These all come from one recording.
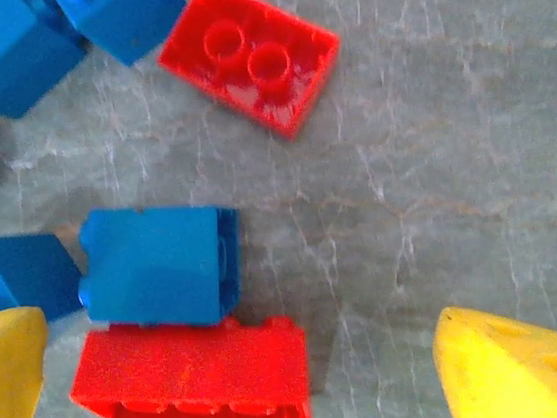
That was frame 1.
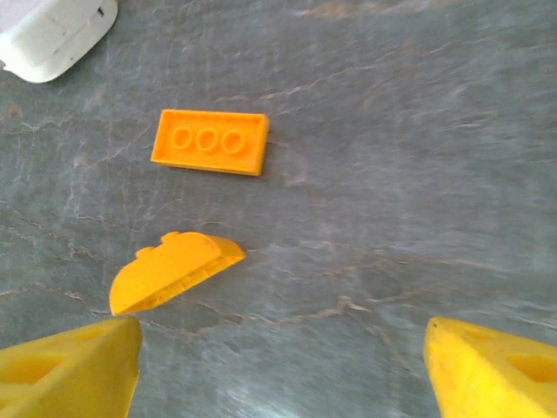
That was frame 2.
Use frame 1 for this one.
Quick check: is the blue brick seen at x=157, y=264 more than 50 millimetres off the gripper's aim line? Nope.
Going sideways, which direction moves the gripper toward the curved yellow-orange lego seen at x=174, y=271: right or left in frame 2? Left.
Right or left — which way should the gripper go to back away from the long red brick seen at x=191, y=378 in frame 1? Right.
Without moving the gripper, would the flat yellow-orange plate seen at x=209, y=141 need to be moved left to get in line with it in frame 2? Nope.
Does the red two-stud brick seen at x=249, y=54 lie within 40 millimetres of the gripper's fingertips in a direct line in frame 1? Nope.
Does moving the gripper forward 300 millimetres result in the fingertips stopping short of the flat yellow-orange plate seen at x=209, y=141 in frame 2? Nope.
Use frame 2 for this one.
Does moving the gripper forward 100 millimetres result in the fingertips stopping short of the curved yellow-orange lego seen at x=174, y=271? Nope.
